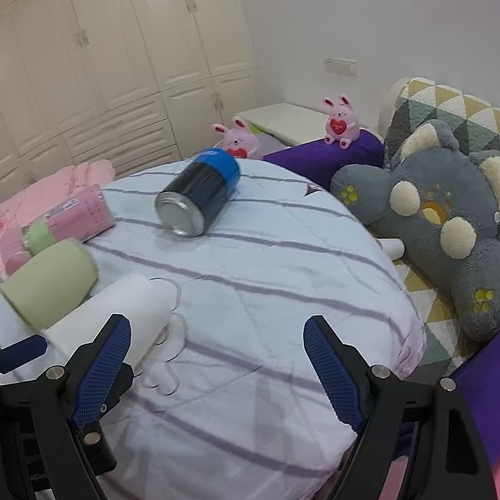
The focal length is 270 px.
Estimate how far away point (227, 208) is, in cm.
32.5
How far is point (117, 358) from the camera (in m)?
0.096
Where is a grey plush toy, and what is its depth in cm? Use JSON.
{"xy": [427, 202], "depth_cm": 47.6}
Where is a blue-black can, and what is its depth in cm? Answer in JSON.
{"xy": [192, 200], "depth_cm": 27.0}
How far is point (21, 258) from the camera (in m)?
0.303
